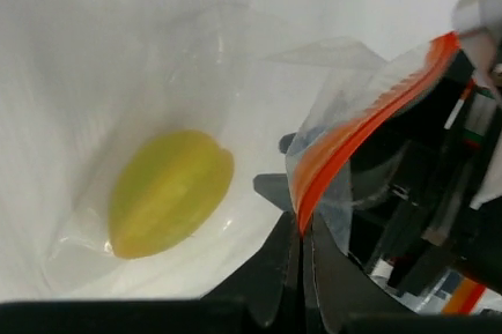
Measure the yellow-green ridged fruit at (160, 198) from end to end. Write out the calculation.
Physical span: about 10.7 cm
Opposite edges: (114, 254), (211, 138)
Span in the image = sqrt((211 - 114)^2 + (254 - 138)^2) = 151 px
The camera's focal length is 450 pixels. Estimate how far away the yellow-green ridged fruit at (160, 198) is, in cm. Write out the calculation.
Distance from the camera = focal length * physical span / span in the image = 450 * 10.7 / 151 = 31.9 cm
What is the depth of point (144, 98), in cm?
29.6
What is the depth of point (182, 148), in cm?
32.4
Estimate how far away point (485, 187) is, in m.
0.152
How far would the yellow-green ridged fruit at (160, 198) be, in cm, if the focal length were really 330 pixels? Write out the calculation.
Distance from the camera = focal length * physical span / span in the image = 330 * 10.7 / 151 = 23.4 cm
